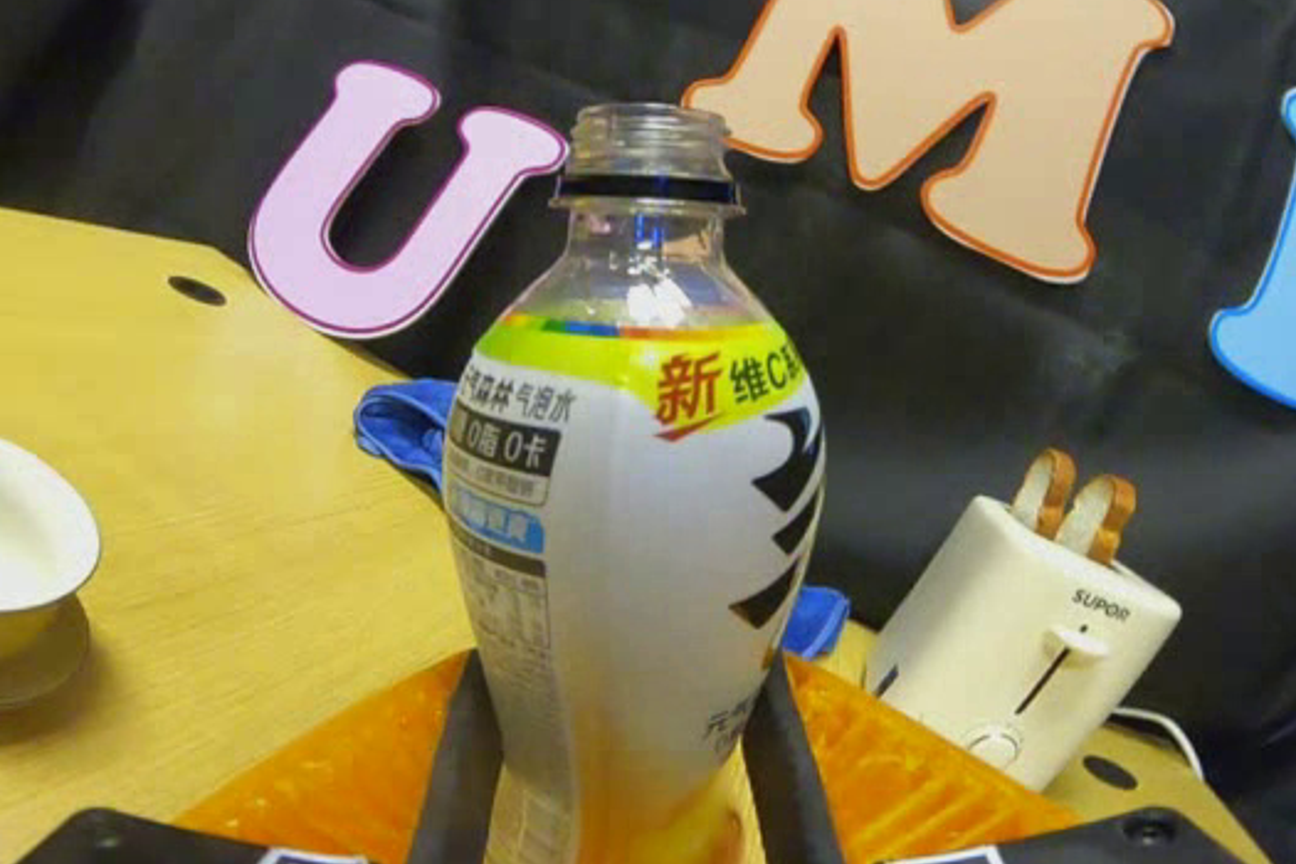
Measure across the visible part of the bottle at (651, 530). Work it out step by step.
Real size ≈ 4.8 cm
Edges: (450, 530), (813, 530)
Size in the image = 813 - 450 = 363 px
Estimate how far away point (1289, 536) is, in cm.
42.5
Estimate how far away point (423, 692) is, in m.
0.11
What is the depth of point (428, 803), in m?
0.08
